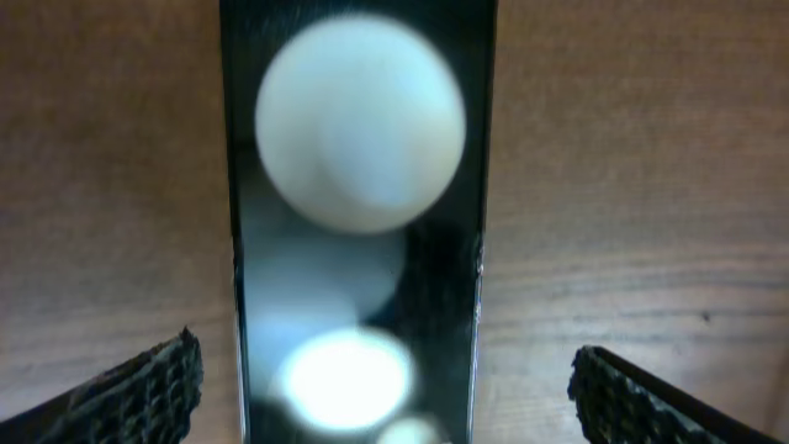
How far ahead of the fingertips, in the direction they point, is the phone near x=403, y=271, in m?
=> ~0.034 metres.
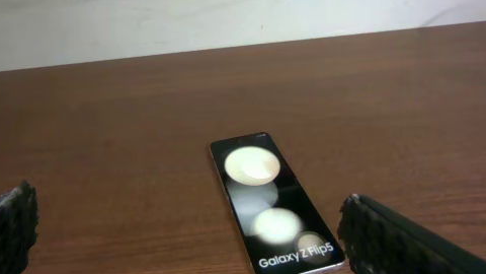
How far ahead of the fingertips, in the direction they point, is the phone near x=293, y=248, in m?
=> ~0.109 metres.
